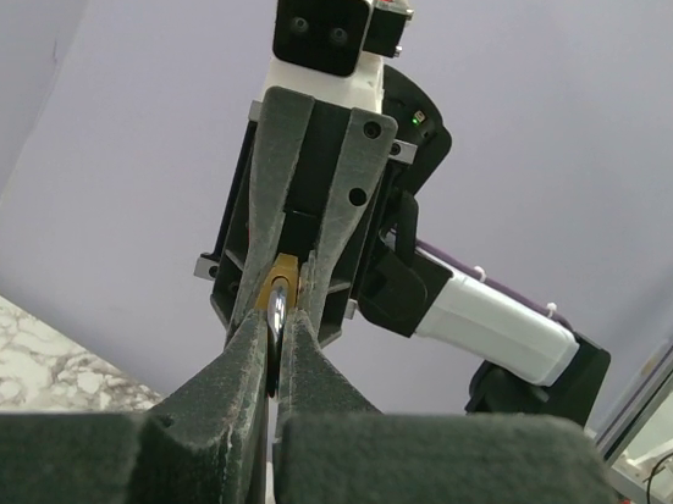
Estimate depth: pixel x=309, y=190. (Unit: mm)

Around 241 millimeters.

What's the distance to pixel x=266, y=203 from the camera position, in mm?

Roughly 210 millimeters.

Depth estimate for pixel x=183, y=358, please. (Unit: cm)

Around 89.1 centimeters.

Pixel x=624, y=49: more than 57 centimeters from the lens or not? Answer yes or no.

yes

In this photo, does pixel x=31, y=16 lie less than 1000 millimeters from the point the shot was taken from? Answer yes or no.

yes

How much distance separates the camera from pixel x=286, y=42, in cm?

The camera is 24.5 centimeters from pixel x=286, y=42.

